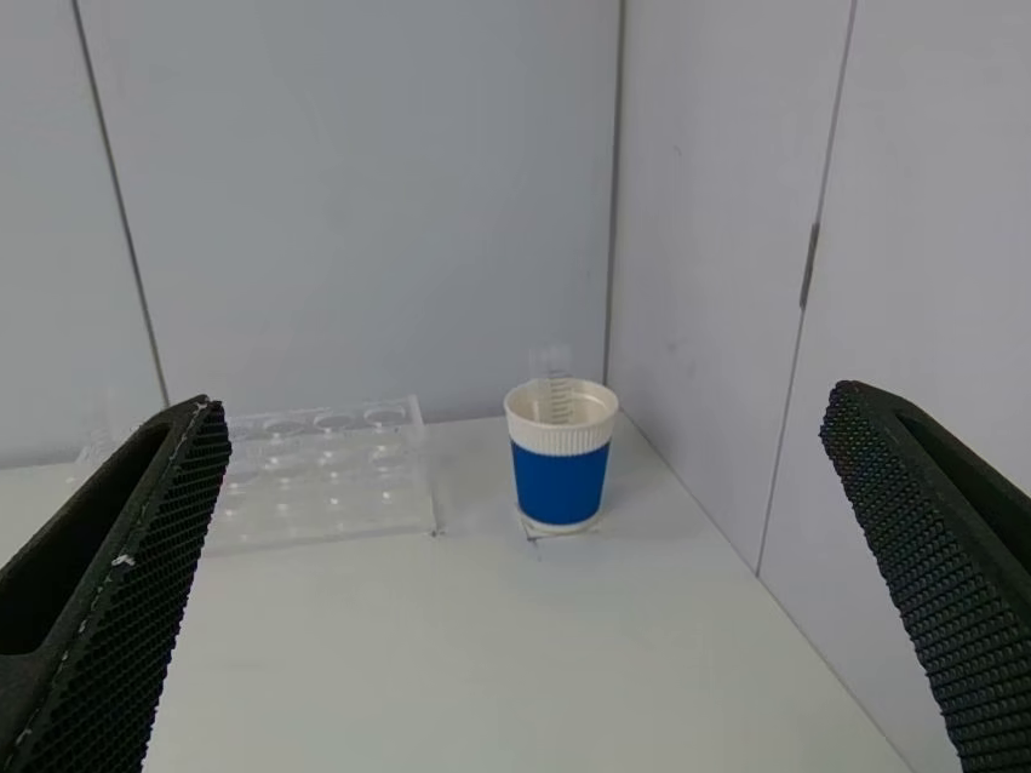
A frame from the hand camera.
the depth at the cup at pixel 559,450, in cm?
approximately 51.3 cm
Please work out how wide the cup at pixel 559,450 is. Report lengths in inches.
approximately 2.5 in
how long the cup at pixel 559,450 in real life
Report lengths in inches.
approximately 4.3 in
